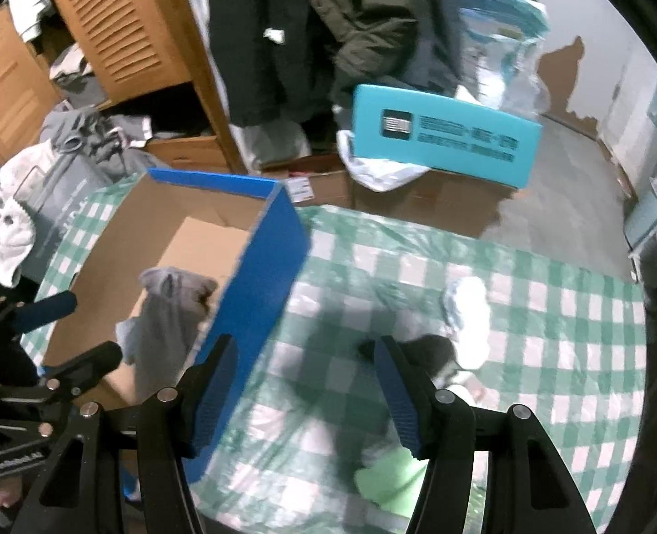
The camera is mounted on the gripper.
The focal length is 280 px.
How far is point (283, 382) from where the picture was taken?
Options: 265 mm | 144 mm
265 mm

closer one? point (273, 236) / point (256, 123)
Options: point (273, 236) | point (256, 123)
point (273, 236)

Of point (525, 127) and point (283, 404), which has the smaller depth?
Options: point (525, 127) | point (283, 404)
point (283, 404)

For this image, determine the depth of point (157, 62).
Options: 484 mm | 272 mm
484 mm

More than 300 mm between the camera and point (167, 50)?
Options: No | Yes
Yes

